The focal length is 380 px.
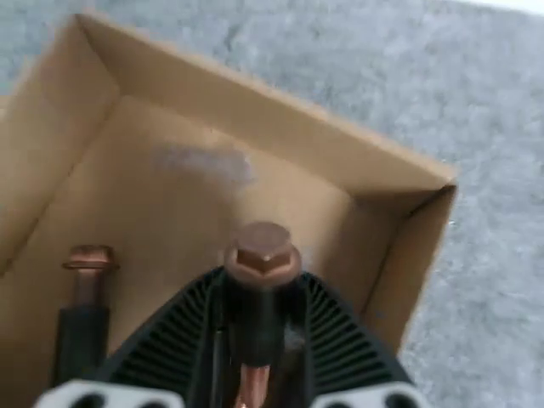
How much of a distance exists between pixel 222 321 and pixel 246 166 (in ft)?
0.31

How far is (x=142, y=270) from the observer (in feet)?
0.57

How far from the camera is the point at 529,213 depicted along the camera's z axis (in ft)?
0.62

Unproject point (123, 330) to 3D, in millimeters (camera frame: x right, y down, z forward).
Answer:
(-69, 55, 167)

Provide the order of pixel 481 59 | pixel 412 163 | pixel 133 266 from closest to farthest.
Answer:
pixel 412 163, pixel 133 266, pixel 481 59

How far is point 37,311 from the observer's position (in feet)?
0.56

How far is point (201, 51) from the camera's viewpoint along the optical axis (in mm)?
215

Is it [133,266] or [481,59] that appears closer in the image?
[133,266]

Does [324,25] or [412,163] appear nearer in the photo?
[412,163]

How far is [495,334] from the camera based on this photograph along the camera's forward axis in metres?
0.17

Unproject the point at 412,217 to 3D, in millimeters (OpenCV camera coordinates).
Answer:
(60, 6, 176)

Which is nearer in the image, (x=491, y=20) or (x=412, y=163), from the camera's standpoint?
(x=412, y=163)

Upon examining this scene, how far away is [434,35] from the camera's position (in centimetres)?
21.8

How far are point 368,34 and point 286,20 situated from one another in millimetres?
48

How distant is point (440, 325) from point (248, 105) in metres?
0.13

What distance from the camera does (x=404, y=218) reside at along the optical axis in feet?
0.61

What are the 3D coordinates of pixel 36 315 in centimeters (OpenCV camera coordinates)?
(-10.8, 4.9, 16.9)

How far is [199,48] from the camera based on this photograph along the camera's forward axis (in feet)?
0.70

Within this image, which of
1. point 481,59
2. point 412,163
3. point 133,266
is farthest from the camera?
point 481,59

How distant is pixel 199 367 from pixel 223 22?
19.5 centimetres

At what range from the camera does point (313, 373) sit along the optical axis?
0.08 metres

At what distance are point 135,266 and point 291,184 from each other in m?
0.08

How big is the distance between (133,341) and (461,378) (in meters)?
0.14
